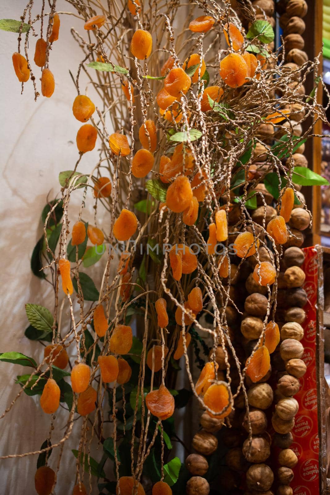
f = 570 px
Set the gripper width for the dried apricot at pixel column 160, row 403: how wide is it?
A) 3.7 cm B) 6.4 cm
A)
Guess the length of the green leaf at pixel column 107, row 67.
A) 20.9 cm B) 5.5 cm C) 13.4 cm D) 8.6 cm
B)
